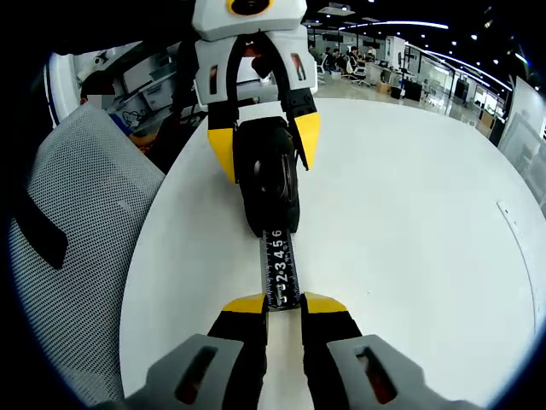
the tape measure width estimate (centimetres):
2.2
